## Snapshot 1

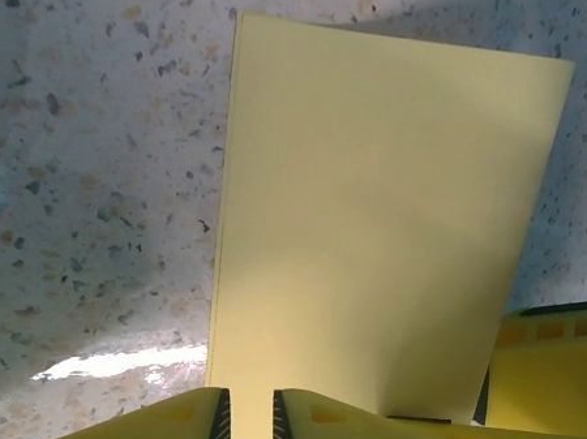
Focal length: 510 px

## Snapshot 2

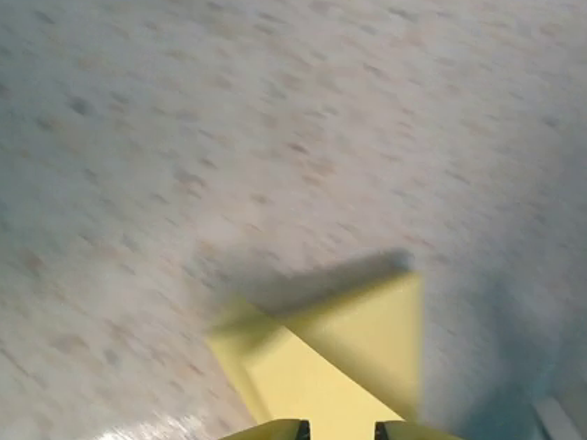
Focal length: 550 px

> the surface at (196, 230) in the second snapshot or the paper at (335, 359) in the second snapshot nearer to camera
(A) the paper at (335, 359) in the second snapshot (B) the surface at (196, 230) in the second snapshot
(B)
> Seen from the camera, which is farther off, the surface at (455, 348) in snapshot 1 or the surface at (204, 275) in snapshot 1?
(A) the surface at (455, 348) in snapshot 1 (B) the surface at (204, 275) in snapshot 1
(A)
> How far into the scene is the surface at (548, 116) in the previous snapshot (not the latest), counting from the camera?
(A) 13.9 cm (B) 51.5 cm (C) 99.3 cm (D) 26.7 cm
(A)
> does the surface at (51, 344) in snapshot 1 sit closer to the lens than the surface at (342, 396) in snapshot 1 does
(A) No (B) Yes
(B)
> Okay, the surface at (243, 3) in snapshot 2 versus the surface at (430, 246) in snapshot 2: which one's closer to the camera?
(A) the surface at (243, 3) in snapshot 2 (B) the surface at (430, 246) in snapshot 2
(A)
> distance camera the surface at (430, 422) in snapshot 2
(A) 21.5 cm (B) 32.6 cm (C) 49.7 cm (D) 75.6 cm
(A)
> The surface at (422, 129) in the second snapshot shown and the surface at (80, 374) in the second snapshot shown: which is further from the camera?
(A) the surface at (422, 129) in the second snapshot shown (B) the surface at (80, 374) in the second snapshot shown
(A)
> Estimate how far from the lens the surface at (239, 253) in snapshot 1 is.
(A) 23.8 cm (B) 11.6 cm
(B)
